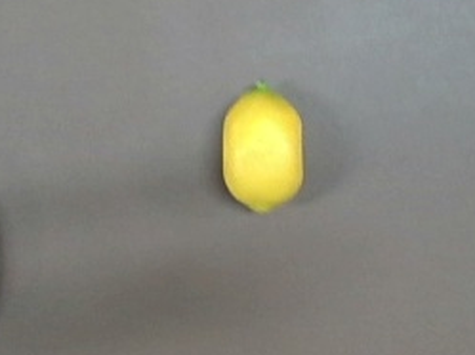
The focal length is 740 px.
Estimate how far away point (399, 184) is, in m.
0.57
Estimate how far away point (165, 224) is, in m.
0.59
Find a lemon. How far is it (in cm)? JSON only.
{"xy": [262, 147], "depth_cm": 51.5}
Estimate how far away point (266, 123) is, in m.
0.52
